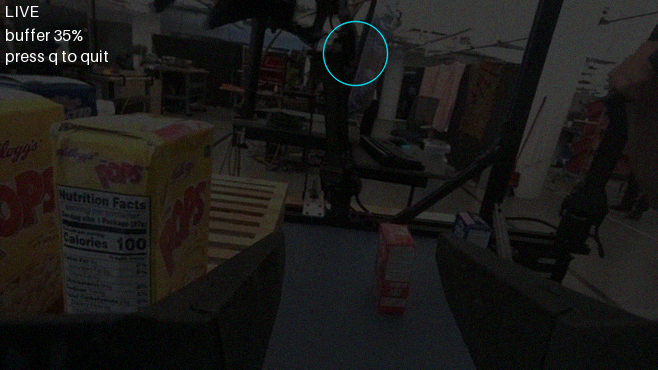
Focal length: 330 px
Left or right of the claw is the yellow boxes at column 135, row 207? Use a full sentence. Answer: In this image, the yellow boxes at column 135, row 207 sits on the gripper's left.
